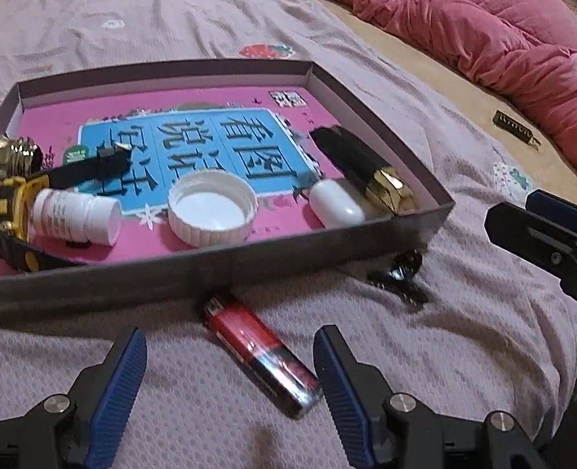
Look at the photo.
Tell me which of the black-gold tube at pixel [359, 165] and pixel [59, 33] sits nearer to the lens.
black-gold tube at pixel [359, 165]

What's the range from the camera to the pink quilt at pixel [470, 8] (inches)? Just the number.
24

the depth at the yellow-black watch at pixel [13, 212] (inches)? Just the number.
5

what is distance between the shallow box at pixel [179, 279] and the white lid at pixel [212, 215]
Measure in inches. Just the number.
2

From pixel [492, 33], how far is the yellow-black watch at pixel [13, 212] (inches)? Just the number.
33

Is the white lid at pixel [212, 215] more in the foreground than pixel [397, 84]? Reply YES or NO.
YES

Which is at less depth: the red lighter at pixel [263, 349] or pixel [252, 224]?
red lighter at pixel [263, 349]

